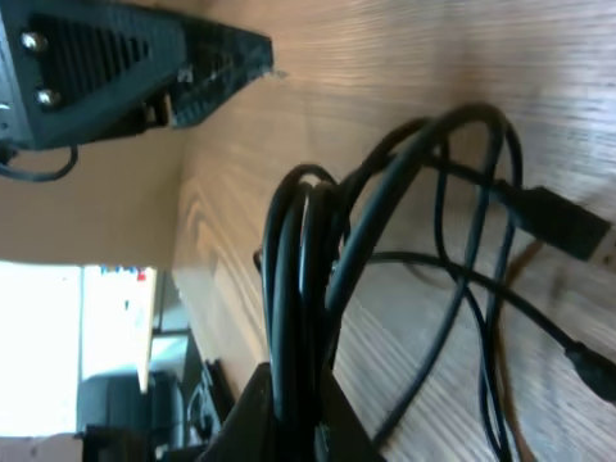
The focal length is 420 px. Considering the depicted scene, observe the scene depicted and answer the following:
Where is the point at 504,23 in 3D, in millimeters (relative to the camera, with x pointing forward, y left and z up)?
(177, -83, 88)

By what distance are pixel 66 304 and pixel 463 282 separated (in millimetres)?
2429

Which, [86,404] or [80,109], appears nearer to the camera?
[80,109]

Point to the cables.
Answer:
(300, 268)

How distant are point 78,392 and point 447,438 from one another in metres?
2.64

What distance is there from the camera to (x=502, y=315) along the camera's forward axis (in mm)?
173

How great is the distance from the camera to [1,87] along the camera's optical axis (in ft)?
0.55

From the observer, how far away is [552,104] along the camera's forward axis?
157 mm

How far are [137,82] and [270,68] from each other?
0.238ft

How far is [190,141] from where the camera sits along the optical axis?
2.483 feet

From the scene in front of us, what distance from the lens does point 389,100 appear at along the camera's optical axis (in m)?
0.24

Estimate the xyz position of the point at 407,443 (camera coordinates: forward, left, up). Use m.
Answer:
(0.220, -0.052, -0.112)

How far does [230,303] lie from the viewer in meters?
0.51

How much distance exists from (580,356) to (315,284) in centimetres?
10.9

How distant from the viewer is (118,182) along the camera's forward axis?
0.78 metres

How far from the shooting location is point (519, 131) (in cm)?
16.9

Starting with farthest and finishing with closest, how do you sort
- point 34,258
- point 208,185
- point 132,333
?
point 132,333, point 34,258, point 208,185
